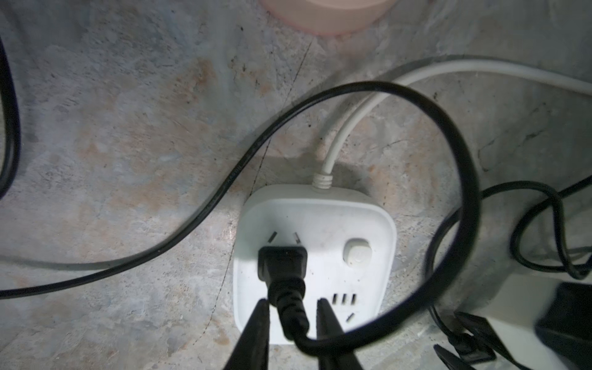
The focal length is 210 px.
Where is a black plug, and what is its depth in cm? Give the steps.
Location: (282, 261)
Opposite edges: (282, 247), (284, 335)
Size in the image = sqrt((284 - 282)^2 + (335 - 247)^2) = 88 px
True size ≈ 4.2 cm
Depth = focal length * true size / size in the image = 210 * 4.2 / 88 = 10.0 cm
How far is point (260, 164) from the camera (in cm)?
13.2
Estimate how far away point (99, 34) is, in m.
0.105
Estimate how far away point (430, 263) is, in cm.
16.5
